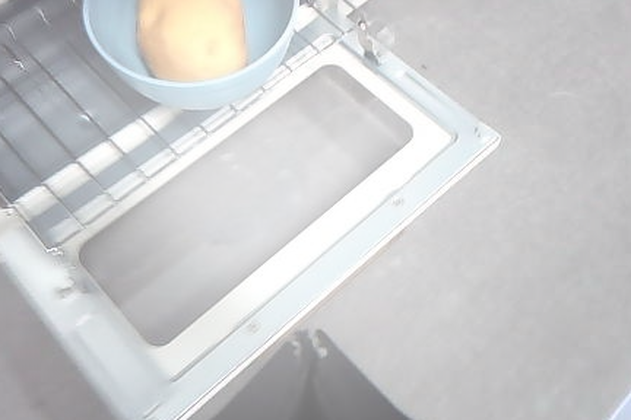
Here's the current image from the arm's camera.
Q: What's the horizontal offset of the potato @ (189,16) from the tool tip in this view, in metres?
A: Left by 0.072 metres.
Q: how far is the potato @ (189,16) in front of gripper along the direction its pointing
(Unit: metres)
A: Approx. 0.306 metres.
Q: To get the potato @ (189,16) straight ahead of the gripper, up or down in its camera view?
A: Up.
